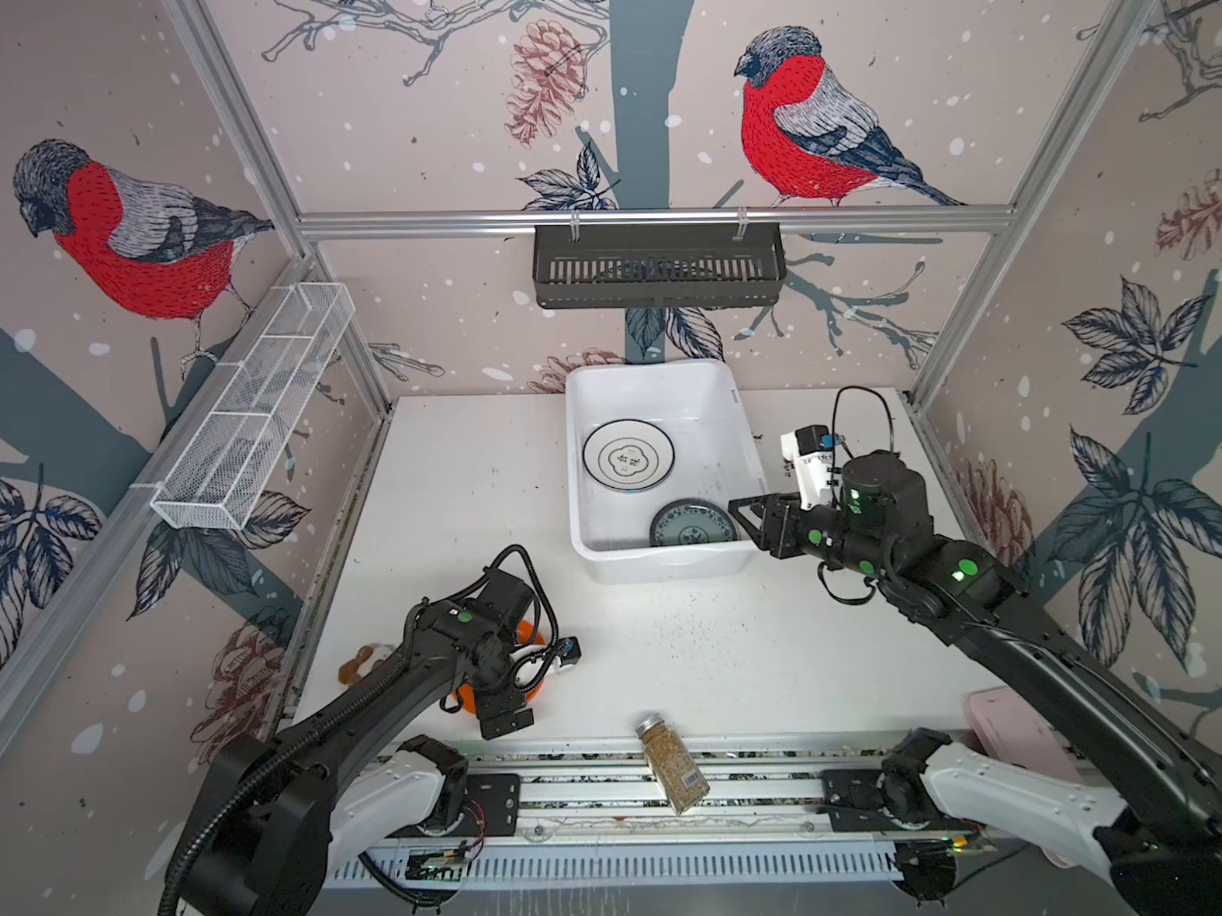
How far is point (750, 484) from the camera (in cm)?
91.6
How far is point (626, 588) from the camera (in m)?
0.946
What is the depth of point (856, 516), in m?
0.538
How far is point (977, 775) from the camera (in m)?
0.587
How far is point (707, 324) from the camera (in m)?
1.148
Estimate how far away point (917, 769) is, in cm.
64.4
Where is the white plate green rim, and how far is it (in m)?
(621, 454), 1.111 m
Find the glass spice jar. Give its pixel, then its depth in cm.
(684, 785), 72.3 cm
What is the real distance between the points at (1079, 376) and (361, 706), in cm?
99.2
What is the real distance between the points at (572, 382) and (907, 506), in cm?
69.3
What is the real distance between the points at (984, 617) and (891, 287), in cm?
78.3
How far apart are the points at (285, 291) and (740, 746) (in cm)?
99.0
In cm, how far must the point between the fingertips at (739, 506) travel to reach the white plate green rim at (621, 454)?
43.1
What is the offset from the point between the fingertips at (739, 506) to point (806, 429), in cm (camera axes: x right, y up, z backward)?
5.5, 9.4, 8.9
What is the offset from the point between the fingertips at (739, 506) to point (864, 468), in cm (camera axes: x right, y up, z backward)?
8.4, 5.3, 17.2
